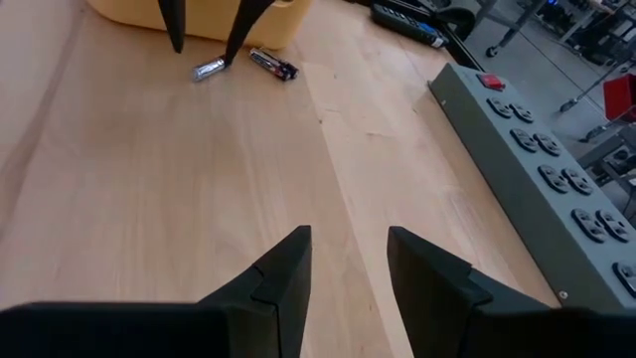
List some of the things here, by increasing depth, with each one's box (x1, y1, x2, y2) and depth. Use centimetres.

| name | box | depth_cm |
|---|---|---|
| gray power strip | [430, 64, 636, 312] | 25.5 |
| battery | [249, 48, 299, 82] | 30.1 |
| black remote control | [371, 4, 448, 48] | 47.5 |

